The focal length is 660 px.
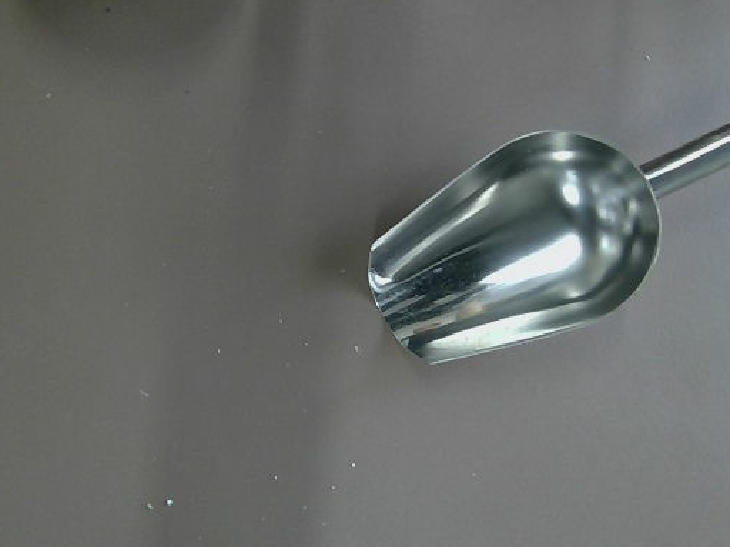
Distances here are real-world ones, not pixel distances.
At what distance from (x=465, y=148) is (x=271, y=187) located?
0.357 feet

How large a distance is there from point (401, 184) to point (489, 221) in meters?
0.056

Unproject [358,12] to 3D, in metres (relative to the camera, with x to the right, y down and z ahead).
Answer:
(-0.004, -0.145, 0.362)

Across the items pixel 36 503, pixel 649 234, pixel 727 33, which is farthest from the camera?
pixel 36 503

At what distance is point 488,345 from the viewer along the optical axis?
1.118ft

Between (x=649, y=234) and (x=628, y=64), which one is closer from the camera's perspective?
(x=649, y=234)

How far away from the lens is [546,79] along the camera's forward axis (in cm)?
35.5

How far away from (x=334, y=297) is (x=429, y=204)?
7.5 centimetres

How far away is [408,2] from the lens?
360 mm

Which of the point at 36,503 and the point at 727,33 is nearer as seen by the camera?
the point at 727,33

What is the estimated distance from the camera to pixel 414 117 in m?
0.360

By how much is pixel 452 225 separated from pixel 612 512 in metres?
0.177

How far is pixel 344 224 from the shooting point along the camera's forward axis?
362mm

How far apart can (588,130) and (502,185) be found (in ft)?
0.223

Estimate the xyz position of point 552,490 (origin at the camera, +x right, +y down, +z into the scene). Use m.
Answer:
(0.101, 0.117, 0.354)

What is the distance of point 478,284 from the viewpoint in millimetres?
338

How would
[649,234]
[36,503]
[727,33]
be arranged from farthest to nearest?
[36,503]
[727,33]
[649,234]

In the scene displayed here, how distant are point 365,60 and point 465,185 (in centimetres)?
9.5

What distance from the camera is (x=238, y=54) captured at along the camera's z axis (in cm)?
36.6

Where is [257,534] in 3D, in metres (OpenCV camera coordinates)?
(-0.058, 0.141, 0.364)

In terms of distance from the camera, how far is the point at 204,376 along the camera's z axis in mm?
366

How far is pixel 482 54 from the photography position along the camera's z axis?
1.171ft

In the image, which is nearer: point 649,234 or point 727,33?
point 649,234
